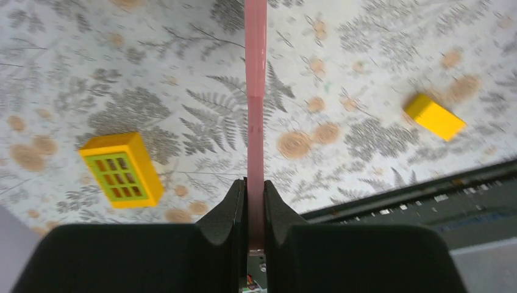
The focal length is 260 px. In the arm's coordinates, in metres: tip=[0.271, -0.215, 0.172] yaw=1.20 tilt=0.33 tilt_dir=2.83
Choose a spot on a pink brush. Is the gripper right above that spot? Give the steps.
Pink brush: pixel (255, 199)
Going straight down, the gripper lands at: (260, 89)
Gap right in the picture ~ 0.001 m
Gap up in the picture ~ 0.014 m, after correcting for the viewing angle (in raw pixels, the point is below the landing spot)
Picture right, in the arm's axes = (cos(yaw), sin(yaw)) = (cos(1.20), sin(1.20)) = (0.362, 0.932)
Picture up, in the arm's axes = (-sin(yaw), cos(yaw)) = (-0.932, 0.362)
Move = gap right * picture right + gap up * picture up = 0.001 * (0.362, 0.932) + 0.014 * (-0.932, 0.362) = (-0.013, 0.006) m
New position = tip + move = (0.271, -0.215) + (-0.013, 0.006) = (0.258, -0.209) m
Distance to move = sqrt((-0.013)**2 + 0.006**2) = 0.014 m
Lined up (within 0.02 m)? 0.014 < 0.02, so yes
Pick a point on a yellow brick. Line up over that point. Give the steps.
Yellow brick: pixel (428, 113)
Going straight down, the gripper lands at: (260, 89)
Gap right in the picture ~ 0.171 m
Gap up in the picture ~ -0.012 m
Picture right, in the arm's axes = (cos(yaw), sin(yaw)) = (cos(1.20), sin(1.20)) = (0.362, 0.932)
Picture up, in the arm's axes = (-sin(yaw), cos(yaw)) = (-0.932, 0.362)
Move = gap right * picture right + gap up * picture up = 0.171 * (0.362, 0.932) + (-0.012) * (-0.932, 0.362) = (0.073, 0.155) m
New position = tip + move = (0.271, -0.215) + (0.073, 0.155) = (0.344, -0.060) m
Distance to move = sqrt(0.073**2 + 0.155**2) = 0.171 m
Already lined up (within 0.02 m)? 0.171 >= 0.02, so no
